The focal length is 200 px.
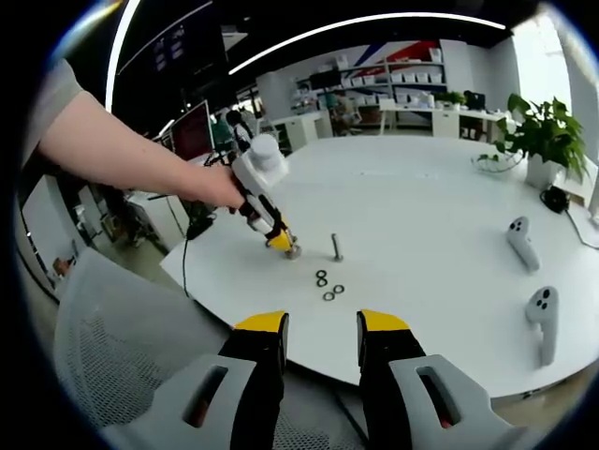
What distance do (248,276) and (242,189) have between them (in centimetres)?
18.8

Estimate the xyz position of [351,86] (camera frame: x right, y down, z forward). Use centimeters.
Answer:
(109.5, -412.7, 475.9)

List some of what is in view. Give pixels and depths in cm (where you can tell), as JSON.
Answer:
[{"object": "grey mesh chair", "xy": [111, 355]}, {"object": "washers", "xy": [321, 281], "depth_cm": 33.5}, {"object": "potted plant", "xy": [541, 136]}, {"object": "stud", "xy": [336, 247], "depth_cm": 34.8}, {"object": "controllers", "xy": [544, 314]}]

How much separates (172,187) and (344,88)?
20.718ft

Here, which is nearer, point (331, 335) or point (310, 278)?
point (331, 335)

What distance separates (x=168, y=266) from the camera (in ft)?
1.580

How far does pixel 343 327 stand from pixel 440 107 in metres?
3.717

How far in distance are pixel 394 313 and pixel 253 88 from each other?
747.4 centimetres

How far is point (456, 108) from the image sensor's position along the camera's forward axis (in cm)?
217.5

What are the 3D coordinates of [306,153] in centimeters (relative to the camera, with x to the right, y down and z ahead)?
(-4.3, -40.1, 104.1)

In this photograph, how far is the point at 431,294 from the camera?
256mm

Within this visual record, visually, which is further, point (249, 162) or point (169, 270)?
point (169, 270)

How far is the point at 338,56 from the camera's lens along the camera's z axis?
424.7 centimetres

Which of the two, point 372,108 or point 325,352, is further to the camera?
point 372,108

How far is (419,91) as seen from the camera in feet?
12.415

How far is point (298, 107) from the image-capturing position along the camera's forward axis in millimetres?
5209

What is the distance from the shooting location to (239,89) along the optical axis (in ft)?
17.539

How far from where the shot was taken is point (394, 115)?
4.442m
